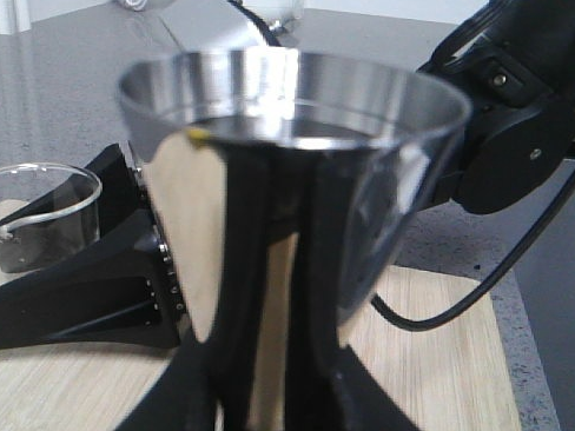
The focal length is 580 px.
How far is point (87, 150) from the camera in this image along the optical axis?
46.1 centimetres

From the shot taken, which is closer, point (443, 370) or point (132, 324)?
point (132, 324)

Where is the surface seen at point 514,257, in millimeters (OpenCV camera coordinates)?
(100, 18, 262)

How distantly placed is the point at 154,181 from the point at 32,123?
1.585 feet

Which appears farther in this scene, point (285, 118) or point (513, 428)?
point (513, 428)

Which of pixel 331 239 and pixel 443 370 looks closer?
pixel 331 239

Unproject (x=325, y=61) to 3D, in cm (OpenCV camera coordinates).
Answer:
(0.7, -3.0, 11.1)

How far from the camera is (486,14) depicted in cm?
26.9

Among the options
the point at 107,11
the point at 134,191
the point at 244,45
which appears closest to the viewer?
the point at 244,45

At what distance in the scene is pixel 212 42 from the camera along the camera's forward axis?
0.199m

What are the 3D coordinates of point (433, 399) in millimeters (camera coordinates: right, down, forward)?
(56, 71, 229)

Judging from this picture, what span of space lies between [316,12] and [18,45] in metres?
0.635

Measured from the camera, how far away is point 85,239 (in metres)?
0.227

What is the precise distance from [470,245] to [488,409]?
6.36 inches

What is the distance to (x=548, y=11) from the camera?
24.9 centimetres

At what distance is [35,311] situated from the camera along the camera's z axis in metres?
0.214

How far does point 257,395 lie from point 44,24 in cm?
91.2

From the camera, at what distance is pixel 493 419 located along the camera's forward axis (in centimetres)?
22.2

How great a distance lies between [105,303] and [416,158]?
7.03 inches

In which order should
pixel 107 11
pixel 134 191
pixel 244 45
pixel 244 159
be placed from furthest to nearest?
pixel 107 11 > pixel 134 191 > pixel 244 45 > pixel 244 159

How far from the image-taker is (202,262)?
71mm

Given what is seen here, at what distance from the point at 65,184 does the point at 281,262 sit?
194 mm

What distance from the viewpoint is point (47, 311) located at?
0.707 ft
